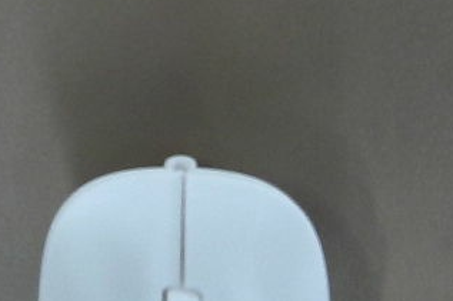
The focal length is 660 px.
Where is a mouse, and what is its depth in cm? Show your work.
Pixel: (185, 291)
Edges: (39, 283), (327, 283)
Size in the image = 327 - 39 = 288 px
Physical size ≈ 5.6 cm
Depth = focal length · physical size / size in the image = 660 · 5.6 / 288 = 12.8 cm
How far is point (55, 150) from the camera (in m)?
0.141
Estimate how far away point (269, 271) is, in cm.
12.6
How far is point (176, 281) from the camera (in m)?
0.126
